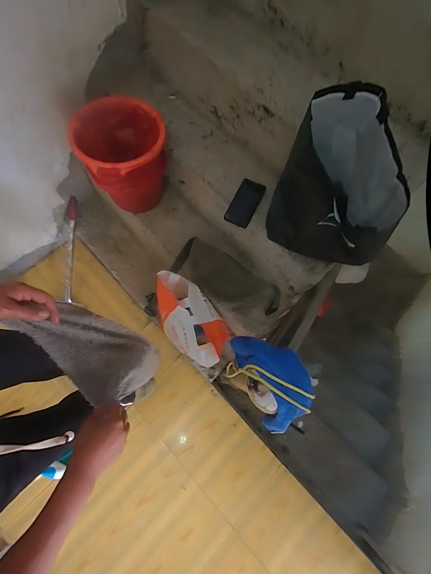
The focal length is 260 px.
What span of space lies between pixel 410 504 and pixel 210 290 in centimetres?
124.8

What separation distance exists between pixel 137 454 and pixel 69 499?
2.691ft

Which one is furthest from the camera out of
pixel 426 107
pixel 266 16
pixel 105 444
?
pixel 266 16

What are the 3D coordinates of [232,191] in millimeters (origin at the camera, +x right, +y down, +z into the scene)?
(51, -293, 783)

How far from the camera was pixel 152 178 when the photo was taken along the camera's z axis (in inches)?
34.68

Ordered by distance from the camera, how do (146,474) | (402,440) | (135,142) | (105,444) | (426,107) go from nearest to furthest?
(105,444) → (426,107) → (135,142) → (146,474) → (402,440)

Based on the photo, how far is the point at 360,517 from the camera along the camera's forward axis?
116.5cm

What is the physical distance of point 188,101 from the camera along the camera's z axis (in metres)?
0.924

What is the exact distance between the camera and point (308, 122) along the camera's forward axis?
0.449 m

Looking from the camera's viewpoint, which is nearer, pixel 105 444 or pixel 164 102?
pixel 105 444

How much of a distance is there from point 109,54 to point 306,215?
35.82 inches

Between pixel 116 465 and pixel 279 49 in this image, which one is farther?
pixel 116 465

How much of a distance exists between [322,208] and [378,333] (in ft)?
6.906

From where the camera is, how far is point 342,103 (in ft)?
1.667

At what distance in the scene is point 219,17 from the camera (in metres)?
0.809

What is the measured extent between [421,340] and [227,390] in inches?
71.55

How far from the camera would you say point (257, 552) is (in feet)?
3.140

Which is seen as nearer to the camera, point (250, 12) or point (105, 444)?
point (105, 444)

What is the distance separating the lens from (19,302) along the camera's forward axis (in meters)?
0.407

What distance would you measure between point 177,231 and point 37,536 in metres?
0.890

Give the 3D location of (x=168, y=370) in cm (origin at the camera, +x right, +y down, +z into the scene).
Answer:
(-21.3, 38.2, 116.7)

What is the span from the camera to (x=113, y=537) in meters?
0.953

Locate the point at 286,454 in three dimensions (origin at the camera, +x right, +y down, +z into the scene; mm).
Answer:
(356, 837, 1282)
